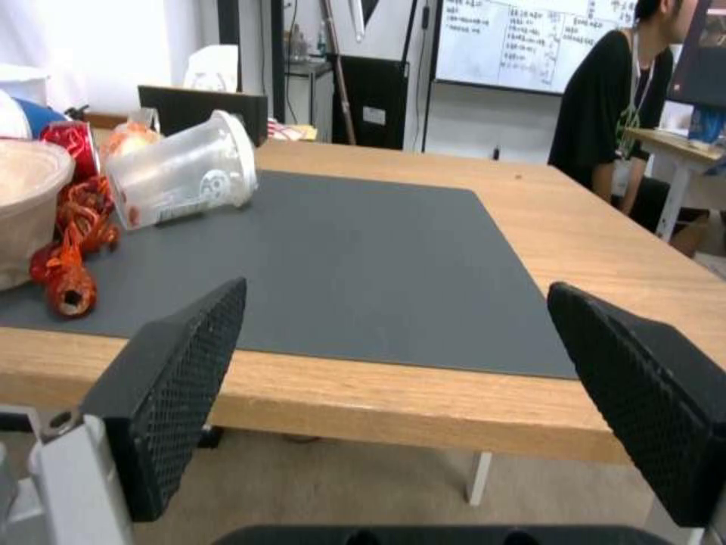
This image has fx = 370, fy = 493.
Prompt: For the whiteboard located at (x=529, y=41) and the point at (x=302, y=100), which is farther from the camera?
Response: whiteboard located at (x=529, y=41)

Prompt: Give me the range from the camera to the point at (x=213, y=97). [centimeters]
Response: 69.0

Prompt: how far is it the whiteboard located at (x=529, y=41) to the point at (x=338, y=169)
[centimeters]
Response: 227.8

Prompt: Let me know how far beyond the point at (x=226, y=298) the point at (x=193, y=222) sits along the viewing direction. [centimeters]
Response: 30.6

Prompt: Measure how far the point at (x=193, y=222) and the point at (x=245, y=116) are from each other. [centimeters]
Response: 35.2

